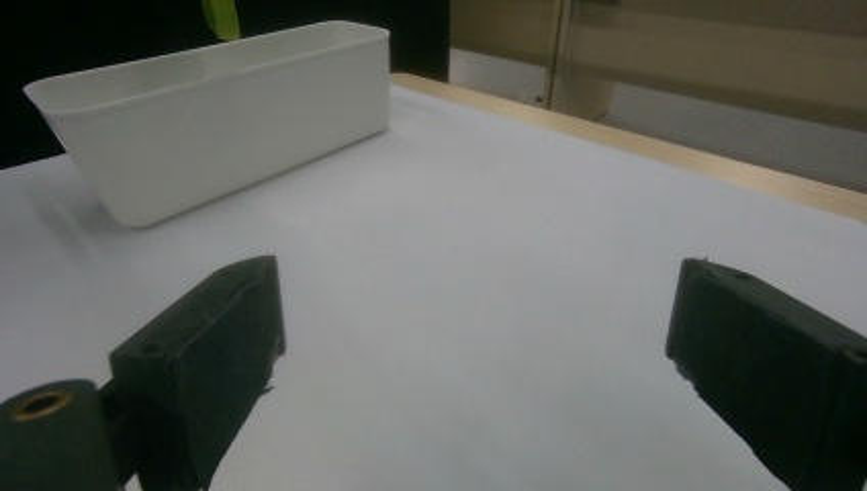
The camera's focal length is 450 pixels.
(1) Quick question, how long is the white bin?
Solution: 254 millimetres
